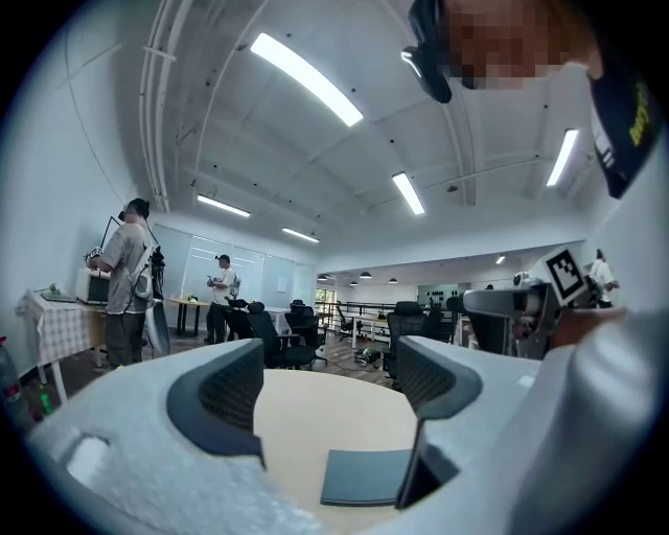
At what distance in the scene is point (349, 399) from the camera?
51.4 cm

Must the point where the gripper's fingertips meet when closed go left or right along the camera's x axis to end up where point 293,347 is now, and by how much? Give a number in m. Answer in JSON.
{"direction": "left", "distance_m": 0.558}

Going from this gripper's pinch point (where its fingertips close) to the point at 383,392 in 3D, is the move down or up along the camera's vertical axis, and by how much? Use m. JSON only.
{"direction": "down", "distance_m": 0.509}

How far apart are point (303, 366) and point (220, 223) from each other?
4.16 meters

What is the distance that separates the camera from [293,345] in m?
2.24

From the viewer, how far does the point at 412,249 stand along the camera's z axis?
12.856 ft

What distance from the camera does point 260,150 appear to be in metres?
2.50

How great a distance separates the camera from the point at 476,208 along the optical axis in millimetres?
2956

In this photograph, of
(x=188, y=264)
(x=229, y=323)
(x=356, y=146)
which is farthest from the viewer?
(x=188, y=264)

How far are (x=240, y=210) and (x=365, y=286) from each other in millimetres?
4511

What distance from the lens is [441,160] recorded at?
227.9 centimetres

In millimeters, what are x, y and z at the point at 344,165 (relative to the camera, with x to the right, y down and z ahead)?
(210, -1997, 2879)

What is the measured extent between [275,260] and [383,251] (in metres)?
3.39

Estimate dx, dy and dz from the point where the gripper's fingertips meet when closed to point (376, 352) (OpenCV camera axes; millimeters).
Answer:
(797, 1613, 2579)

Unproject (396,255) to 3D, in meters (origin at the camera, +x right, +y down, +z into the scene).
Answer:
(1.728, -0.245, 4.176)

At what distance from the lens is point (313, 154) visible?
2.62 metres

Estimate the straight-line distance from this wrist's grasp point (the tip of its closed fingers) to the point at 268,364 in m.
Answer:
1.94

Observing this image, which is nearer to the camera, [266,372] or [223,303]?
[266,372]

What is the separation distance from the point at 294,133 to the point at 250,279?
3849mm

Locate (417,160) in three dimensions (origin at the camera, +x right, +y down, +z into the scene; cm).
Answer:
(156.4, -195.1, 244.0)

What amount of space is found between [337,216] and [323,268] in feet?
6.53

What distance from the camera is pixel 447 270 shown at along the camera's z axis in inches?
191.65

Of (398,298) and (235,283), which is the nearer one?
(235,283)

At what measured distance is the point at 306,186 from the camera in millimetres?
3566

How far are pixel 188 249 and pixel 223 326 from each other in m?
2.30

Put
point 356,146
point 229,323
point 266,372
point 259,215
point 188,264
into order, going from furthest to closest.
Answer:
point 259,215, point 188,264, point 356,146, point 229,323, point 266,372

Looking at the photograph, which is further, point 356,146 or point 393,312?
point 356,146
